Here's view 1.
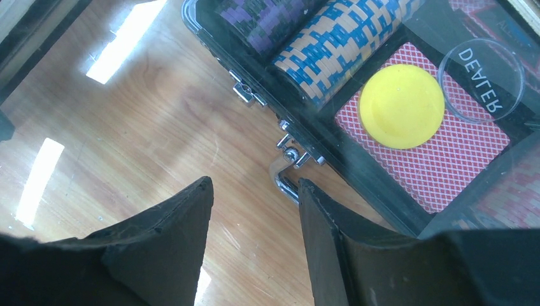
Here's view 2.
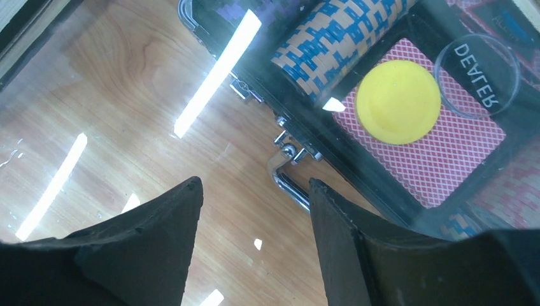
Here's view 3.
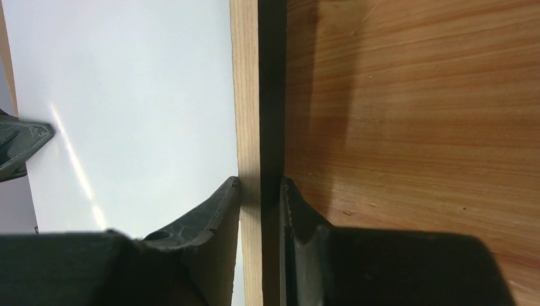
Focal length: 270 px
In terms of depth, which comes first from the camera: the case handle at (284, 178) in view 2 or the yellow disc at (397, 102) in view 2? the yellow disc
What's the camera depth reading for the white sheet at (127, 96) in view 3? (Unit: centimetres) 22.8 cm
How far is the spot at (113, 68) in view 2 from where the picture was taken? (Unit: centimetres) 19.1 cm
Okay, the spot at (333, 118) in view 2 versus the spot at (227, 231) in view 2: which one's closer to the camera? the spot at (333, 118) in view 2
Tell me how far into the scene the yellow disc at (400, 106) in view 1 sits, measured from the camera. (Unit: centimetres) 15.8 cm
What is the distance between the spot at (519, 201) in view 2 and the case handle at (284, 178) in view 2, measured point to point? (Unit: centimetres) 13.0 cm
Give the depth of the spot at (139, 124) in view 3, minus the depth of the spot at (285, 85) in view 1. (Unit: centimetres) 8.3 cm
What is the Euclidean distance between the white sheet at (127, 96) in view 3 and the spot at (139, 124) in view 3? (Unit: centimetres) 2.5 cm
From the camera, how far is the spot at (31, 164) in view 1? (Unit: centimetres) 19.6 cm
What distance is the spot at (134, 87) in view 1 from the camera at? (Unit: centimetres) 19.1 cm
